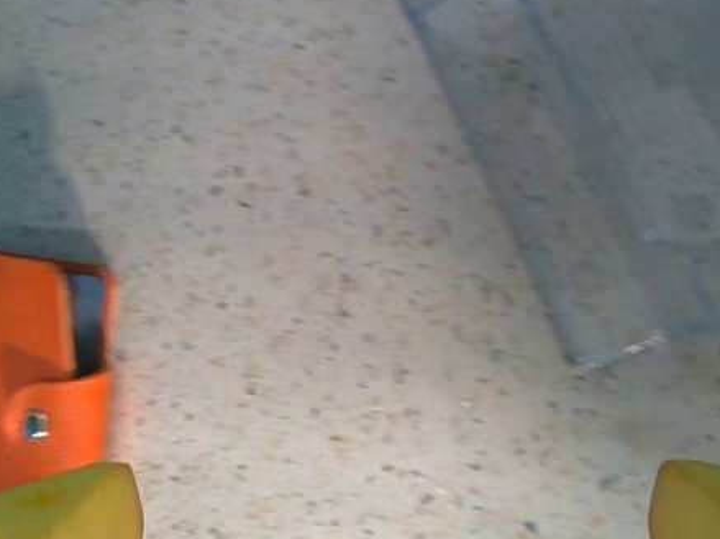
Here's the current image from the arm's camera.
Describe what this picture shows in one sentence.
A close-up view of a pale speckled surface with an orange leather-like item with a metal snap at the left, clear plastic at the upper right, and two yellowish gripper fingertips at the bottom corners.
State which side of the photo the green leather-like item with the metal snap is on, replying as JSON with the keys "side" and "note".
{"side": "left", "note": "The item with the metal snap is orange, not green."}
Measure how far the surface at (538, 169) and the card holder @ (15, 384) are from each other. In cm, please. Round it.
around 18 cm
Say which is more distant from the camera: the card holder @ (15, 384) or the surface at (77, 492).
the card holder @ (15, 384)
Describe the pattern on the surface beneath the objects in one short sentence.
It is pale with scattered small grey, brown and tan specks.
